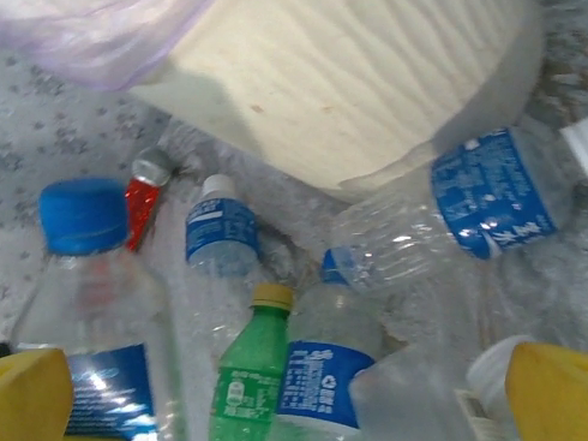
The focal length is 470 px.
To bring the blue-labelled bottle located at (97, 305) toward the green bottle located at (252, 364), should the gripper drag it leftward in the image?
no
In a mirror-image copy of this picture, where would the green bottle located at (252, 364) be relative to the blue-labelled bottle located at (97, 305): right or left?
left
